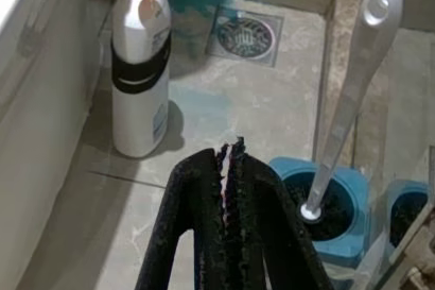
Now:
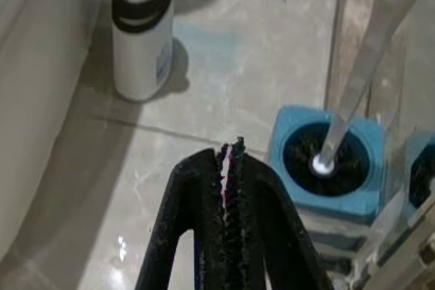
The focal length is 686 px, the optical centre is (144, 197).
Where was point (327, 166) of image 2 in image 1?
[314, 212]
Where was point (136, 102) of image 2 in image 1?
[134, 159]
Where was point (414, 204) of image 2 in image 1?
[394, 243]
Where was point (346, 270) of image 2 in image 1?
out of view
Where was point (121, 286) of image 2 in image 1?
out of view
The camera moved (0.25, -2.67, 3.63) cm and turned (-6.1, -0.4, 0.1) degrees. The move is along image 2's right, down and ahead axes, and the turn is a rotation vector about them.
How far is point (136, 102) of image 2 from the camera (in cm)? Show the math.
Match in image 1: (134, 159)
Lens distortion: small
Corrected for the turn = (134, 159) rotated by (6.1, 0.4, -0.1) degrees = (139, 85)
Disparity in y = 85 - 102 = -17 px
Pixels from centre = 85 - 197 = -112 px
Depth = (focal length × move down - pixels from centre × move ahead) / disparity = (686 × (-2.67) - (-112) × 3.63) / (-17) = (-1831.62 - (-406.56)) / (-17) = -1425.06 / (-17) = 83.8 cm
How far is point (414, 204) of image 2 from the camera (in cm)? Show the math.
Match in image 1: (394, 243)
Lens distortion: small
Corrected for the turn = (394, 243) rotated by (6.1, 0.4, -0.1) degrees = (399, 169)
Disparity in y = 169 - 204 = -35 px
Pixels from centre = 169 - 197 = -28 px
Depth = (focal length × move down - pixels from centre × move ahead) / disparity = (686 × (-2.67) - (-28) × 3.63) / (-35) = (-1831.62 - (-101.64)) / (-35) = -1729.98 / (-35) = 49.4 cm
